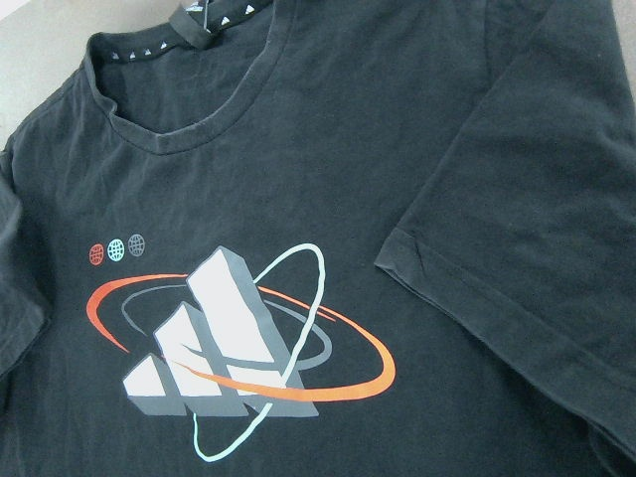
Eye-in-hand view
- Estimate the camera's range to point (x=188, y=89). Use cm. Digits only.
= 34.5
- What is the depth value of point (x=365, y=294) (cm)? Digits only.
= 27.2
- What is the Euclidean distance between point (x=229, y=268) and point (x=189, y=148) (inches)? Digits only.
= 3.7
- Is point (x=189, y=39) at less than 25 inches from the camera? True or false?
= true
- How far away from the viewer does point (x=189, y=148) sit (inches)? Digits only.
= 13.2
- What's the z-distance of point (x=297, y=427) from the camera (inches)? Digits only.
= 11.2
